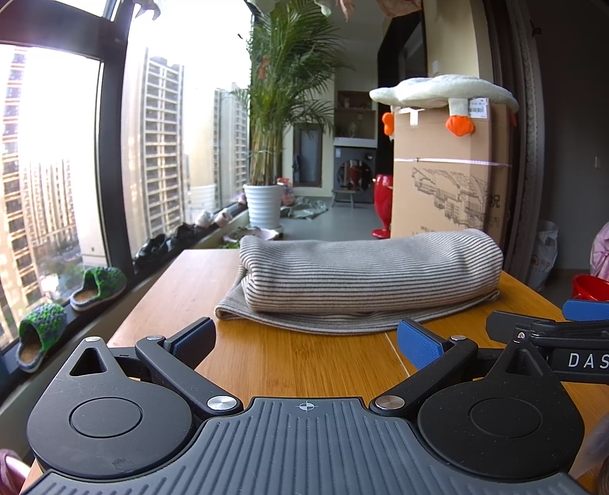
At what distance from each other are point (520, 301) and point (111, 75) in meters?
1.323

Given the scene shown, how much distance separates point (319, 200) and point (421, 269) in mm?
3700

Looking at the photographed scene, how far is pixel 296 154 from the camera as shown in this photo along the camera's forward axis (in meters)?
4.026

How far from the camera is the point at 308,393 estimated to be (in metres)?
0.189

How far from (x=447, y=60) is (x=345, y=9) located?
65.4cm

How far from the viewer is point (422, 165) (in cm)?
95.2

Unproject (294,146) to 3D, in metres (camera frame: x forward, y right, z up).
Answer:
(3.990, -0.156, 1.547)

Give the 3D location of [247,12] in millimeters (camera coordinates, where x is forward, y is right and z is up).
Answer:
(2017, -566, 2338)

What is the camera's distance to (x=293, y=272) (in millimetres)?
261

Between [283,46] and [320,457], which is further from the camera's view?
[283,46]

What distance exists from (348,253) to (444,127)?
0.764 m

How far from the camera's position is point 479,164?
70.8 cm

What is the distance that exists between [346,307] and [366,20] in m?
3.755

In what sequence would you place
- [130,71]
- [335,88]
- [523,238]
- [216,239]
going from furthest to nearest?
[335,88] > [216,239] > [523,238] > [130,71]

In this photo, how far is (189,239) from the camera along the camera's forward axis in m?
1.483

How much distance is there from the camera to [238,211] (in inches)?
91.86

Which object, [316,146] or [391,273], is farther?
[316,146]

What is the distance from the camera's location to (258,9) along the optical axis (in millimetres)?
2092

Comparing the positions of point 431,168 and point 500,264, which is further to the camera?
point 431,168

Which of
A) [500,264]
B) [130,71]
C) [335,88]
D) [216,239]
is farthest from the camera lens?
[335,88]

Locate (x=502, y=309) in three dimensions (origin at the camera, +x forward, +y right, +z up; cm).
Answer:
(28.7, 24.3, -7.2)

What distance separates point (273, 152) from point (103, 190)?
1.486 metres

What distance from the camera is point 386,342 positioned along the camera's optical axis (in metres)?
0.246
